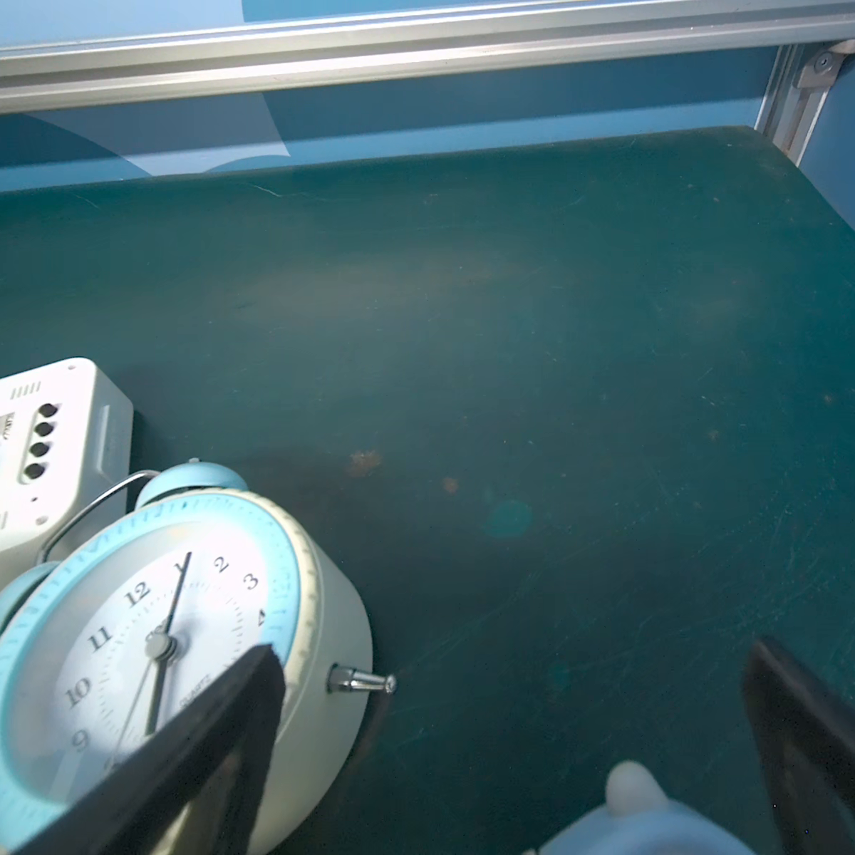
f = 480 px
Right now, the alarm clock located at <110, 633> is 11.1 centimeters from the gripper tips.
